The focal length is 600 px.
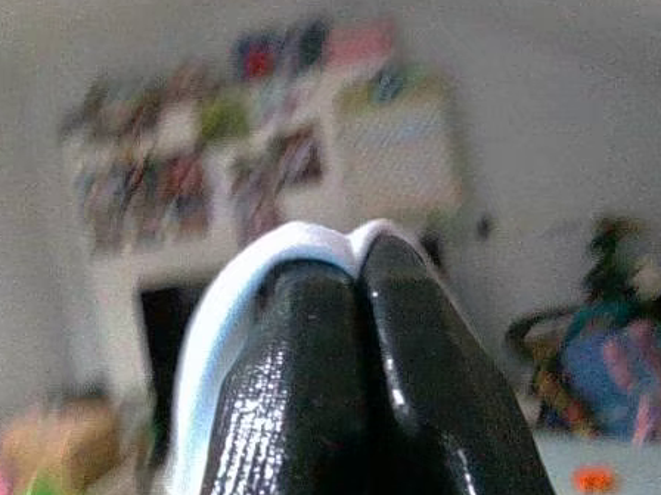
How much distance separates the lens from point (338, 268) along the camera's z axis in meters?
0.084

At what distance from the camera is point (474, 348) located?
7.1 centimetres

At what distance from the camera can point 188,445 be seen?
8.0 centimetres

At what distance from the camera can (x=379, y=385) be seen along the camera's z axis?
0.215 ft

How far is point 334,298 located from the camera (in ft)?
0.246

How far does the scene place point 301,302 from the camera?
0.241ft

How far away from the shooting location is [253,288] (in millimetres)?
86

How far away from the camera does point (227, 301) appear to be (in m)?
0.088

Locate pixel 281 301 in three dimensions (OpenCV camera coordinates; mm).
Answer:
(-6, 7, 76)

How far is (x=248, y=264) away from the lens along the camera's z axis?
0.091 m

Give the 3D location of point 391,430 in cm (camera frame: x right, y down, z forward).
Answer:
(0.6, 1.9, 6.3)

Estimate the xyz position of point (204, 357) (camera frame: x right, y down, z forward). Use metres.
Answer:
(-0.018, 0.016, 0.086)

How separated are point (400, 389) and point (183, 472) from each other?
1.25 inches
